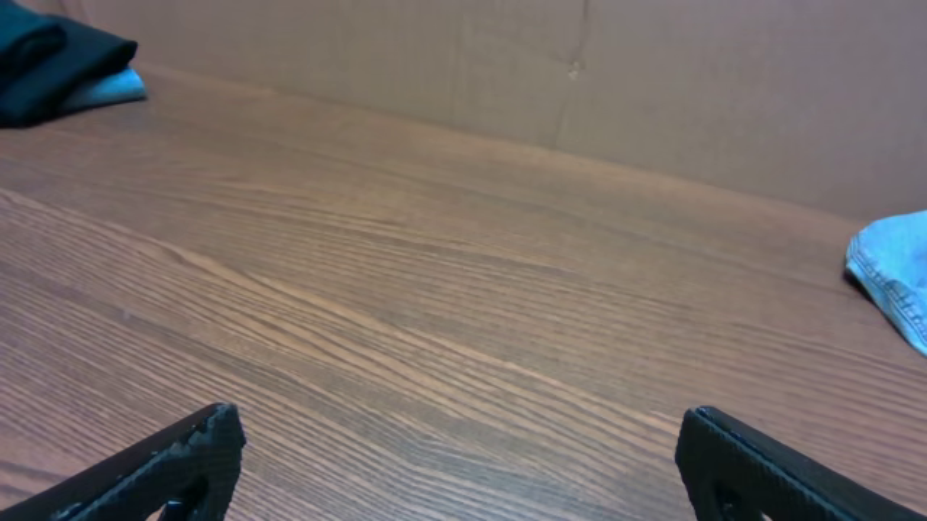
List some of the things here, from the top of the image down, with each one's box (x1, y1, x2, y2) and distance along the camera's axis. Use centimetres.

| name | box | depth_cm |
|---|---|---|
| black folded cloth | [0, 16, 138, 127] | 54.3 |
| light blue denim cloth | [59, 68, 146, 113] | 62.7 |
| light blue denim cloth | [846, 211, 927, 356] | 40.9 |

